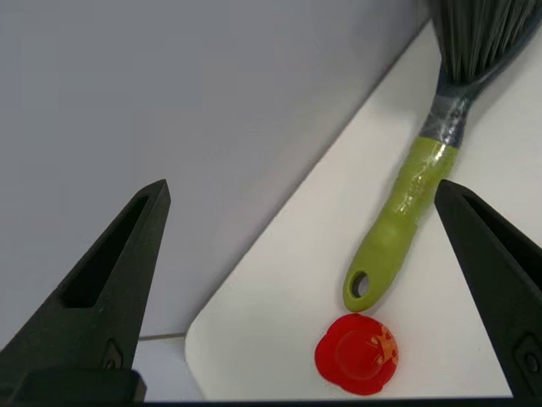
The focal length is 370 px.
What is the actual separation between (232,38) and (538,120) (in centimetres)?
19.2

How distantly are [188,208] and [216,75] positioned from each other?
0.094 metres

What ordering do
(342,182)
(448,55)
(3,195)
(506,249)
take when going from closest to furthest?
(506,249), (3,195), (448,55), (342,182)

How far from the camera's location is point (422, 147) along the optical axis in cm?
23.2

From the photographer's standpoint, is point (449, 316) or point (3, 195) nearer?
point (3, 195)

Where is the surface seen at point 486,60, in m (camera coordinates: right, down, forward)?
(0.130, -0.086, 0.216)

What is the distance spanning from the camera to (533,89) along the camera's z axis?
0.744ft

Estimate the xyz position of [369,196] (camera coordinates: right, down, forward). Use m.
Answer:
(0.075, -0.005, 0.274)

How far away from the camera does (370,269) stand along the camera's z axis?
22.8 cm

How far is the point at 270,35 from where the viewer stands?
21.0cm

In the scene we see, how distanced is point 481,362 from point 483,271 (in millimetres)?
155

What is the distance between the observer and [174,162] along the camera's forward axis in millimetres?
227

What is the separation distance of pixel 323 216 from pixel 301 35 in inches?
5.33

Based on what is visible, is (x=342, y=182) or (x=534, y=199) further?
(x=342, y=182)

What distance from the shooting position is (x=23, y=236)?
200 millimetres

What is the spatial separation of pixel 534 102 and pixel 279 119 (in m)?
0.163

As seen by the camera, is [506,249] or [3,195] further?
[3,195]

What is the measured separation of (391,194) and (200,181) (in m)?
0.127

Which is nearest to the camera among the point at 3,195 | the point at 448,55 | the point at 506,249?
the point at 506,249

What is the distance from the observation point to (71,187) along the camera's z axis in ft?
0.653

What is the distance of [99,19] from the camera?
15.9cm

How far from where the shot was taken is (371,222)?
0.878 feet

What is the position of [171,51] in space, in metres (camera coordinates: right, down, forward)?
(-0.050, -0.076, 0.184)
